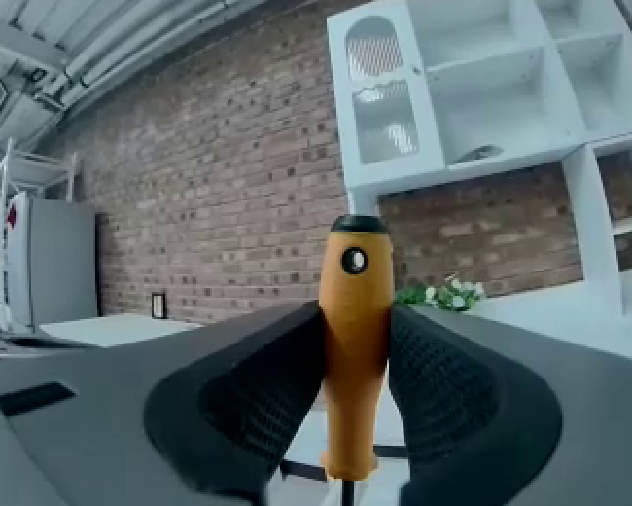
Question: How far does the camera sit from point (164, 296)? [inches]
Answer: 69.5 inches.

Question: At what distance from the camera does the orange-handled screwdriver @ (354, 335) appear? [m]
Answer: 0.113 metres.

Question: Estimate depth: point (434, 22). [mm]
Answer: 822 millimetres.

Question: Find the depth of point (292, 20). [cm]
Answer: 128.1 centimetres.

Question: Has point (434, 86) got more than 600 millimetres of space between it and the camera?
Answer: Yep.

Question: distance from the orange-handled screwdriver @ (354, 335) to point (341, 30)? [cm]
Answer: 107.6 centimetres.

